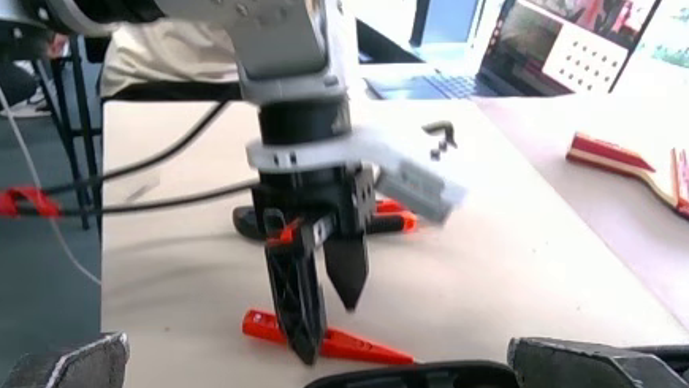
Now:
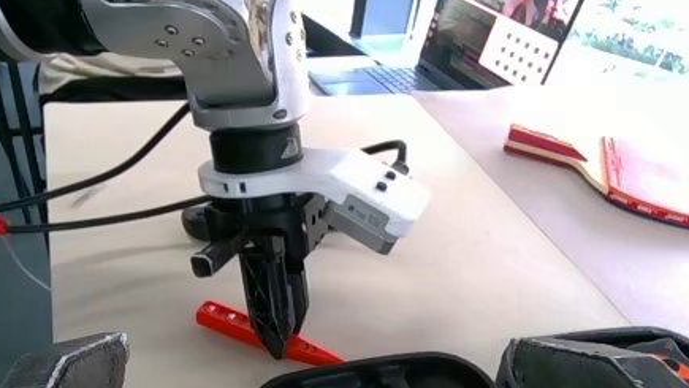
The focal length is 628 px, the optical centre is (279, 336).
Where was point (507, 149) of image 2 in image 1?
[570, 158]
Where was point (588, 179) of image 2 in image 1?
[656, 191]
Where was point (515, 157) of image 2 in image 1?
[578, 166]
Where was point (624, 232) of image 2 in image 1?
out of view
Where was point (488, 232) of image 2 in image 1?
[547, 241]
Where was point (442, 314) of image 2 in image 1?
[495, 323]
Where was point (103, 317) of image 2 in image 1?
[150, 305]
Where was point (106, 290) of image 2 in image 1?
[155, 285]
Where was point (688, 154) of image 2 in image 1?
out of view
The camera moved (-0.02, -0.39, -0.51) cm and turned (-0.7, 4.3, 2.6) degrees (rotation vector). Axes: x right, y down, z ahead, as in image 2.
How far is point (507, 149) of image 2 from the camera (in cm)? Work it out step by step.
In image 1: (570, 158)
Lens distortion: small
Corrected for the turn = (570, 158) rotated by (0.7, -4.3, -2.6) degrees = (507, 144)
Disparity in y = 144 - 149 = -5 px, too small to triangulate
Depth ≈ 57.2 cm
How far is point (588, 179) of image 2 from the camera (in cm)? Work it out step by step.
In image 1: (656, 191)
Lens distortion: small
Corrected for the turn = (656, 191) rotated by (0.7, -4.3, -2.6) degrees = (589, 174)
Disparity in y = 174 - 179 = -5 px, too small to triangulate
Depth ≈ 52.2 cm
